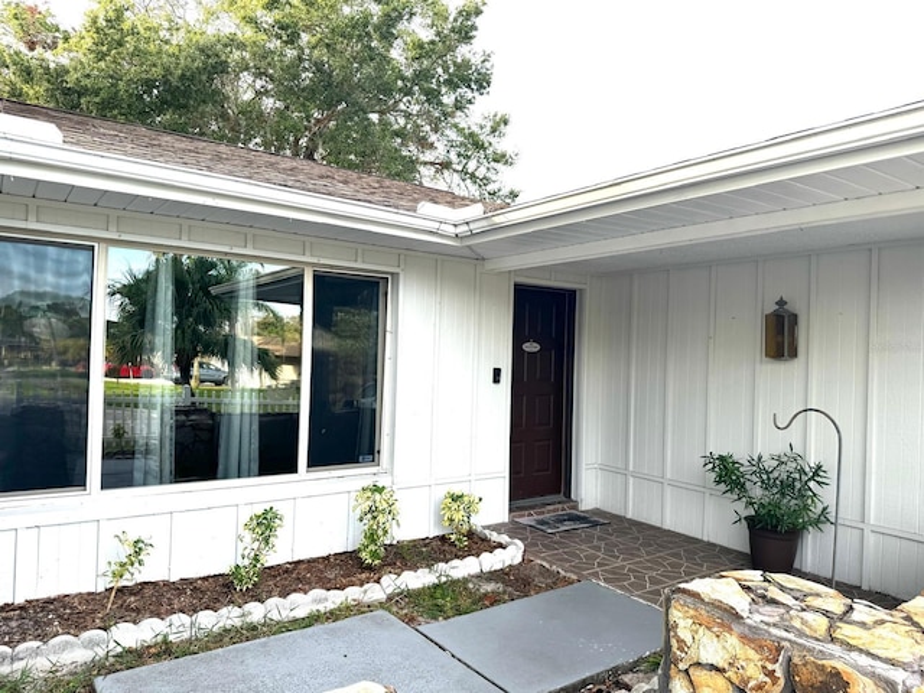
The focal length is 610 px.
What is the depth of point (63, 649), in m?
2.977
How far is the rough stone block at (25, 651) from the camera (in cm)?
292.2
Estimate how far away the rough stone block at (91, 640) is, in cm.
306.4
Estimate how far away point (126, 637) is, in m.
3.146
